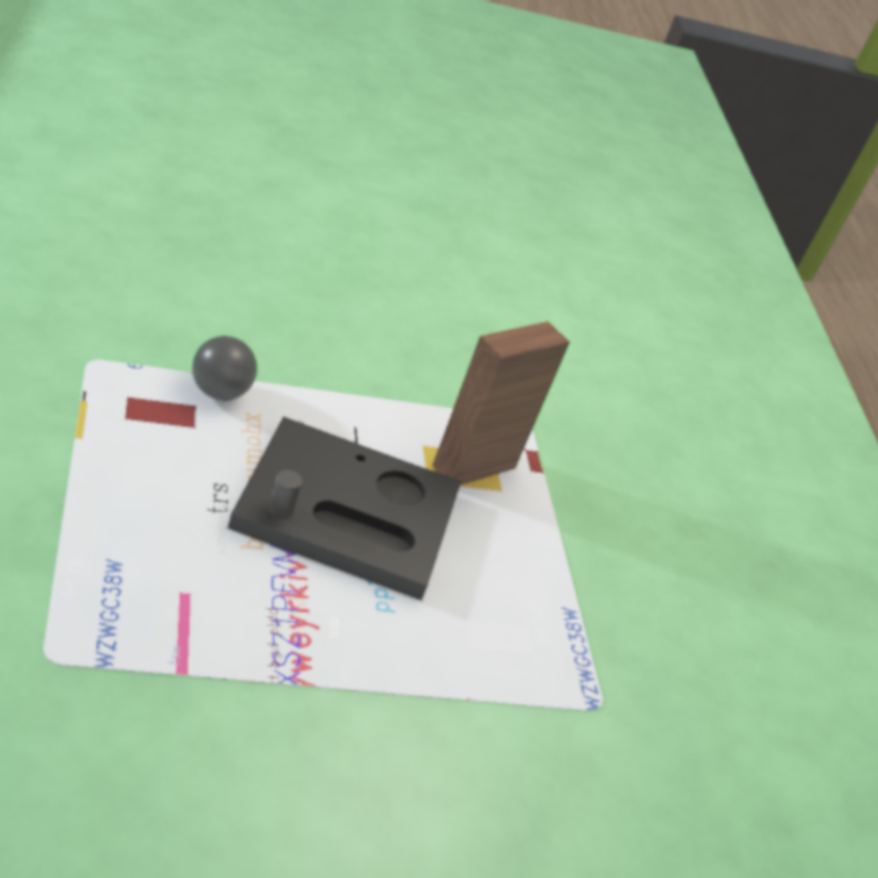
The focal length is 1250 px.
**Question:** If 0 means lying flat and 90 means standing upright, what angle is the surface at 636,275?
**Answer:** 0°.

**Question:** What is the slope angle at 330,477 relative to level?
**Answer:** 0°.

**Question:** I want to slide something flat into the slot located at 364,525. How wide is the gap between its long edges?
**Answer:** 1.2 inches.

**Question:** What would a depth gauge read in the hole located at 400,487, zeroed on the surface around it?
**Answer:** 0.3 inches.

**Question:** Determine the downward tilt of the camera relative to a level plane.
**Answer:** 38°.

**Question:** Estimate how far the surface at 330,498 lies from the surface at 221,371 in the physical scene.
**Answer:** 5.8 inches.

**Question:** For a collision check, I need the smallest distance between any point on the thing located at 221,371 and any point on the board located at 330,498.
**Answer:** 1.5 inches.

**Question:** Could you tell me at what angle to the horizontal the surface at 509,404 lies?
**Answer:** 90°.

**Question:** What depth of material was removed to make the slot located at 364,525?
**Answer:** 0.5 inches.

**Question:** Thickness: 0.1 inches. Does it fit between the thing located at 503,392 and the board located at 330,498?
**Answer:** Yes.

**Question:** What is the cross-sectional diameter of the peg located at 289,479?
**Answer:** 0.8 inches.

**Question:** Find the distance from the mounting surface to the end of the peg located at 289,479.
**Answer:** 1.3 inches.

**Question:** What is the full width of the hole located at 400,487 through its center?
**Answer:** 1.6 inches.

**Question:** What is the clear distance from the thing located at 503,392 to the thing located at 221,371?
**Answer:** 6.6 inches.

